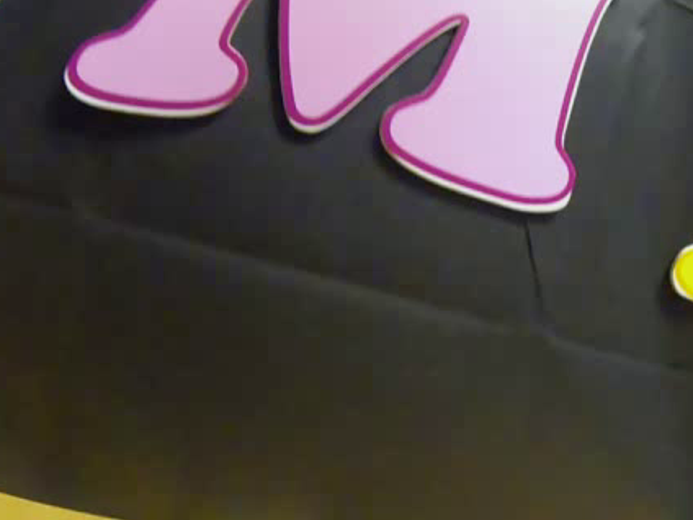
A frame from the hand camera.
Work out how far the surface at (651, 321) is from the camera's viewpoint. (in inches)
Depth: 14.9 inches.
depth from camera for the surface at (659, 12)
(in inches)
The surface at (659, 12) sits about 14.0 inches away.
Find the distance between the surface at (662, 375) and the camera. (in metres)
Estimated at 0.384 metres.
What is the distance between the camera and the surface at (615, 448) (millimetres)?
That's 386 millimetres.
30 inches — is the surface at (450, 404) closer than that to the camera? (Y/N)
Y
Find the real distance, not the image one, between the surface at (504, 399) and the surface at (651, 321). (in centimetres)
Just about 15.0 centimetres.
